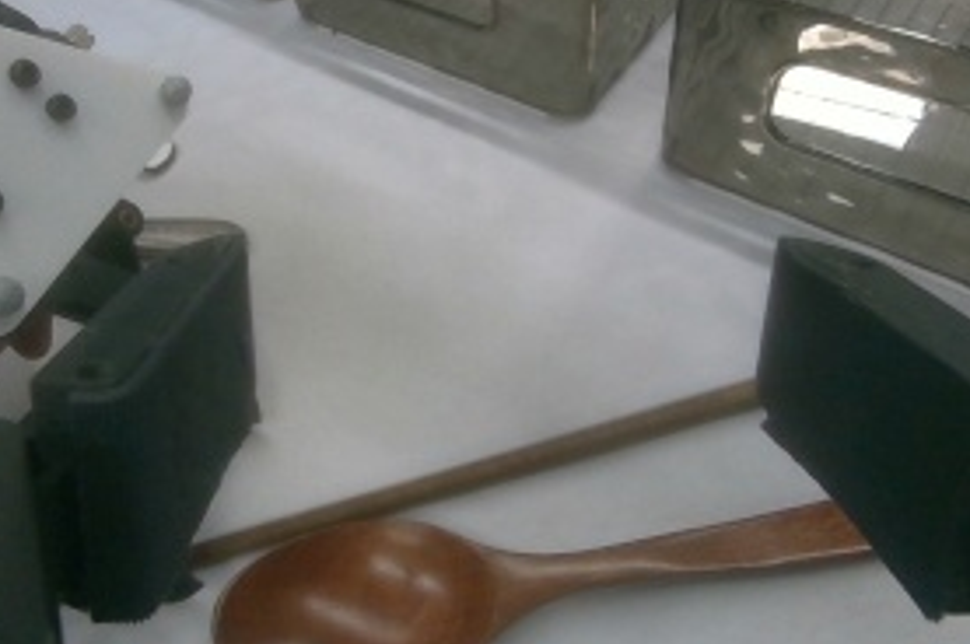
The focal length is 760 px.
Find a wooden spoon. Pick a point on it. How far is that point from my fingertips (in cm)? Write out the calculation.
Where the fingertips would meet: at (497, 272), depth ≈ 11.2 cm
Wooden spoon: at (467, 586), depth ≈ 17.5 cm
Forward = object depth - fingertip depth = 17.5 - 11.2 = 6.3 cm
Right of the fingertips ≈ -0.2 cm
Down from the fingertips ≈ 7.6 cm
Straight-line distance = sqrt(forward^2 + right^2 + down^2) = sqrt(6.3^2 + (-0.2)^2 + 7.6^2) = 9.9 cm
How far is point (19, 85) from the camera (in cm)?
12.5
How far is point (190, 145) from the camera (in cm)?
30.8
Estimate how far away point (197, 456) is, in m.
0.08
